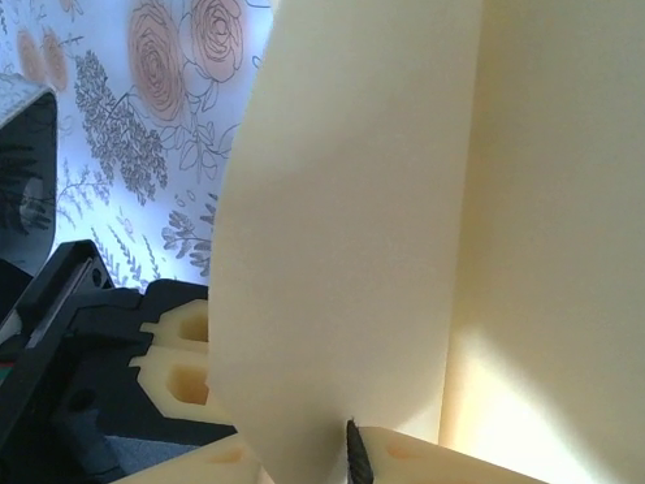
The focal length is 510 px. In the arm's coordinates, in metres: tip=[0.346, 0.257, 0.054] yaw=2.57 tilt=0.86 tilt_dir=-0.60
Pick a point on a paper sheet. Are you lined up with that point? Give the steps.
Paper sheet: at (337, 224)
Where the gripper would land if lowered straight down: (314, 450)
Gap right in the image ≈ 0.001 m
Gap up in the image ≈ 0.043 m
Image right, in the arm's axes = (cos(yaw), sin(yaw)) = (cos(2.57), sin(2.57)) = (-0.841, 0.541)
Image up, in the arm's axes = (-sin(yaw), cos(yaw)) = (-0.541, -0.841)
Move = gap right × image right + gap up × image up = 0.001 × (-0.841, 0.541) + 0.043 × (-0.541, -0.841) = (-0.024, -0.036) m
Goal = tip + move = (0.346, 0.257) + (-0.024, -0.036) = (0.322, 0.221) m
Length of the move = √((-0.024)² + (-0.036)²) = 0.043 m
Lined up (within 0.02 m)? 0.043 ≥ 0.02, so no
